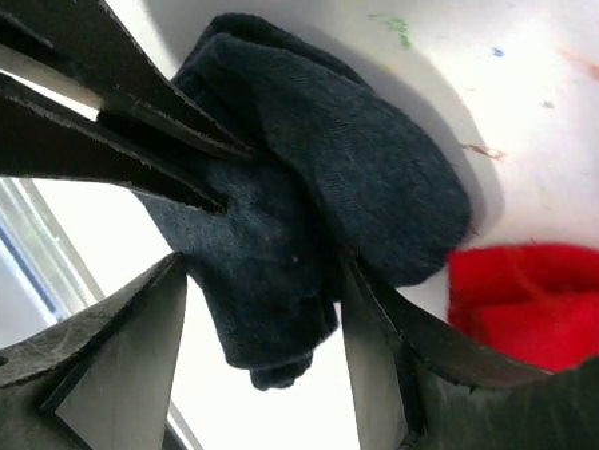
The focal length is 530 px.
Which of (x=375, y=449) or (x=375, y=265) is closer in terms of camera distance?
(x=375, y=449)

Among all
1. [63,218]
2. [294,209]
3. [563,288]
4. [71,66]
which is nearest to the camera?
[71,66]

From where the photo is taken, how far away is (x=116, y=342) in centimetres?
8.9

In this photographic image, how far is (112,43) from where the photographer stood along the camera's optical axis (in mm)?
87

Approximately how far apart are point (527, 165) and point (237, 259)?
6.9 cm

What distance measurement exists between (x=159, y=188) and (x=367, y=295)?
1.92 inches

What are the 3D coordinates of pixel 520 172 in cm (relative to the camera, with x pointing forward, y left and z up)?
(11.0, -4.6, 1.1)

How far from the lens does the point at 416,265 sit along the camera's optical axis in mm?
128

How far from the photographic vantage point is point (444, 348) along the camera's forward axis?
8.3 centimetres

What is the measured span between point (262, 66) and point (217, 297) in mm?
59

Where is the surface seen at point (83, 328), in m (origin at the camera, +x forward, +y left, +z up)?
(0.092, 0.038, -0.018)

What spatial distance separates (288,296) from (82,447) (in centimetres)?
6.5

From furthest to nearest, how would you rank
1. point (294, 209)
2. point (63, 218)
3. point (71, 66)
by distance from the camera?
point (63, 218) > point (294, 209) > point (71, 66)

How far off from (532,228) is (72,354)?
3.71 inches

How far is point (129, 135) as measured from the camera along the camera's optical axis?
4.10 inches

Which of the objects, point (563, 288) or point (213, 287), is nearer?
point (563, 288)

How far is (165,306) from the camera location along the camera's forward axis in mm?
121

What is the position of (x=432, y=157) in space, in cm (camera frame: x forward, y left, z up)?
(11.5, -2.9, 1.5)

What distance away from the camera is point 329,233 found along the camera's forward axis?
134 millimetres

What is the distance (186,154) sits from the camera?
0.12 metres

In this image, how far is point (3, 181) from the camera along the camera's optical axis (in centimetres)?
27.7

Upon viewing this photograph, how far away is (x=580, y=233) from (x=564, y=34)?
0.135 ft

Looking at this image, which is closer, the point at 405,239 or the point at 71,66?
the point at 71,66
